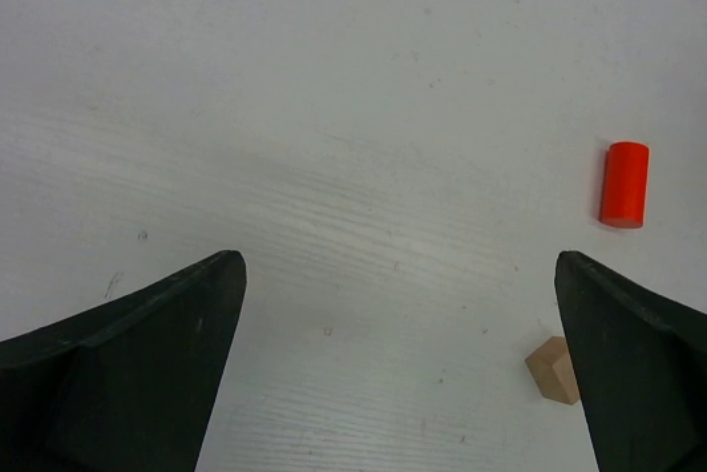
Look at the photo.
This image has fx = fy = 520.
With y measured upward from the image's bottom edge, is the y of the small cube at (x=549, y=364) greater than the y of the red cylinder at (x=625, y=178)? Answer: no
If the red cylinder at (x=625, y=178) were knocked straight sideways toward the closer of the photo's left and right edges, which edge would it head for, right or left? Answer: right
